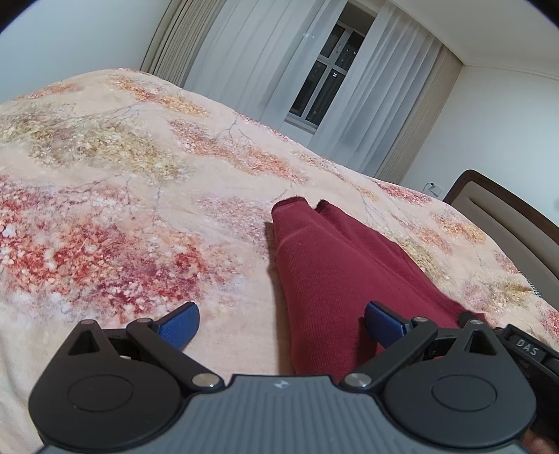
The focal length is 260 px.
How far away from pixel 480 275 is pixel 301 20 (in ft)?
8.648

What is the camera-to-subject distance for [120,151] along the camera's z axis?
271 millimetres

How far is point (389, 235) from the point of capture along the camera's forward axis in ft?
1.542

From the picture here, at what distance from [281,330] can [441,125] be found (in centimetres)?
310.1

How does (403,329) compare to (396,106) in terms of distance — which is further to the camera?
(396,106)

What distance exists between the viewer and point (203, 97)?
2.164ft

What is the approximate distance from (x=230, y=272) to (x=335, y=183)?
427 mm

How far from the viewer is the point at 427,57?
204.9 centimetres

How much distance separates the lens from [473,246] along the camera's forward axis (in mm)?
746

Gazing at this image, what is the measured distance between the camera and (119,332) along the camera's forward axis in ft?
0.276

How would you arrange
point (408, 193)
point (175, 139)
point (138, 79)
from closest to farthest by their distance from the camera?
point (175, 139), point (138, 79), point (408, 193)

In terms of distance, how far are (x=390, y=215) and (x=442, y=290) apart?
0.792ft

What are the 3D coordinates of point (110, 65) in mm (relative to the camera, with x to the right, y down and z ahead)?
(-1398, -1436, 1387)

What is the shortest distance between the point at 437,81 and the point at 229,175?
10.286 ft

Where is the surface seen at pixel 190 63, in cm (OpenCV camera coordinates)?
(-90.7, -176.5, 200.3)

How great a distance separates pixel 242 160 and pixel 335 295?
1.197 feet

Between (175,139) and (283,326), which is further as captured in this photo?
(175,139)

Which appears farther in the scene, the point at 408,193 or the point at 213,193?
the point at 408,193

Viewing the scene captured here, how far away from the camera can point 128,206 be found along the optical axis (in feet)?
0.705

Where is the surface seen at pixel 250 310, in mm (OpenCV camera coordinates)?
(-24, 53, 194)

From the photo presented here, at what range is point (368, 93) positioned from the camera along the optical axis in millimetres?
2321

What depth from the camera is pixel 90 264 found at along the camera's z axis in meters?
0.146

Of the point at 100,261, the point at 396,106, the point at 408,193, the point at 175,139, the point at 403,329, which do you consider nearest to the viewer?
the point at 403,329
